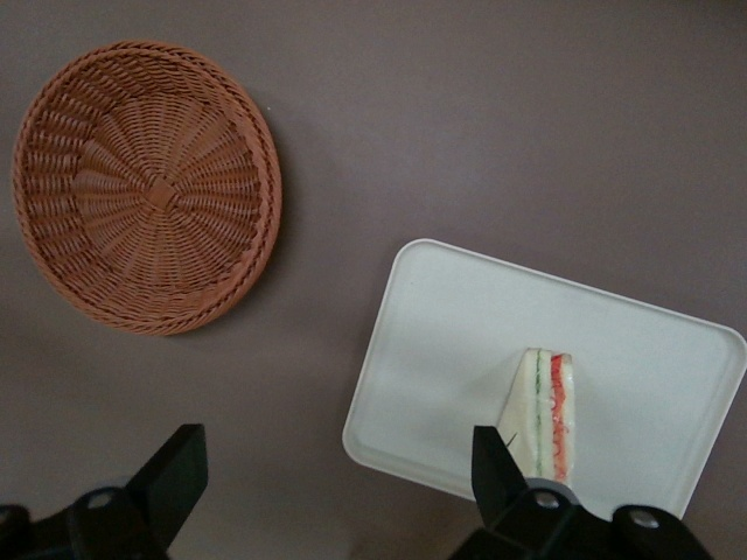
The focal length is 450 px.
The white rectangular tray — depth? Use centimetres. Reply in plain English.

Estimated at 47.8cm.

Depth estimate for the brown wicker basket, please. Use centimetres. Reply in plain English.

It's about 49.7cm away.

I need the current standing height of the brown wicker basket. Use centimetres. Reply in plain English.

It's 5.6cm tall.

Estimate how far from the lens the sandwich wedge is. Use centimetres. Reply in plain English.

Roughly 45.9cm.

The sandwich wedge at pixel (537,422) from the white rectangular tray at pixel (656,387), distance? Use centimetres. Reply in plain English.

approx 13.9cm

